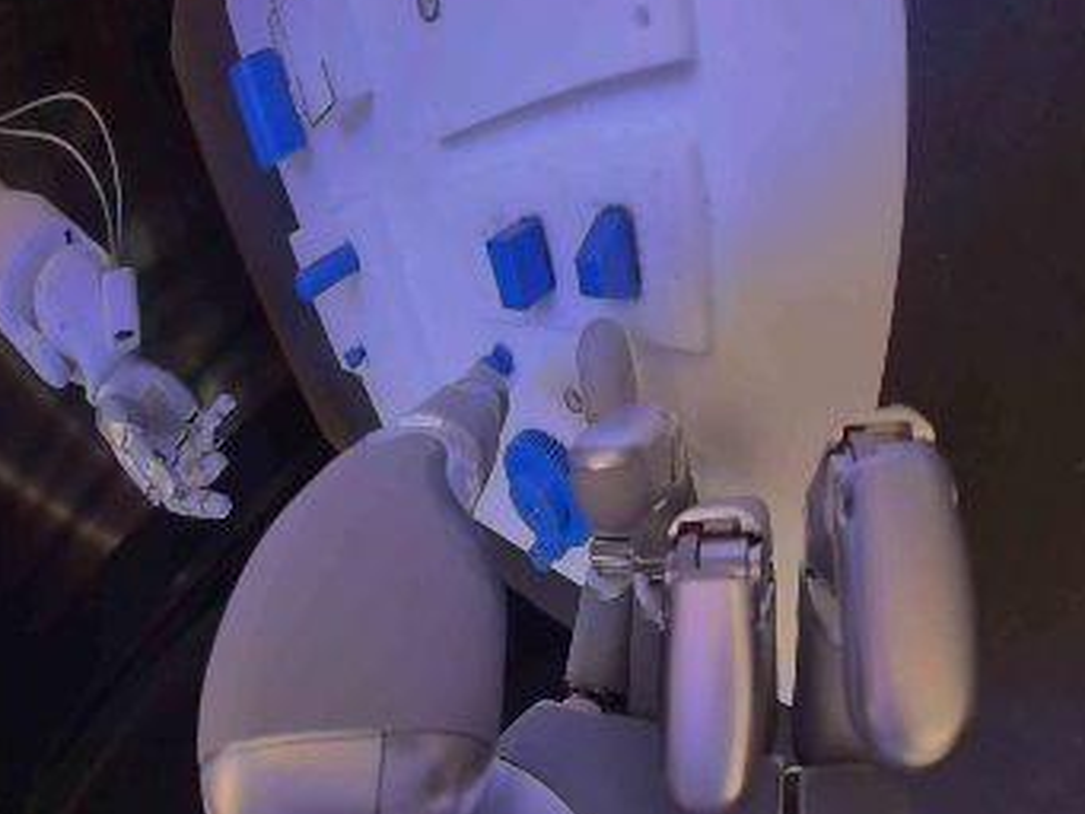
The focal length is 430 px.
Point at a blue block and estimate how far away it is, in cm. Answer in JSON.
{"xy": [523, 265], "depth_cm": 14.0}
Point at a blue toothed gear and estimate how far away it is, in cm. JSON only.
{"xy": [532, 465], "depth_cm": 21.7}
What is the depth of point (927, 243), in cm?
7.7
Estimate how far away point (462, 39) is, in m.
0.120
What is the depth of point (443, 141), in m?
0.159
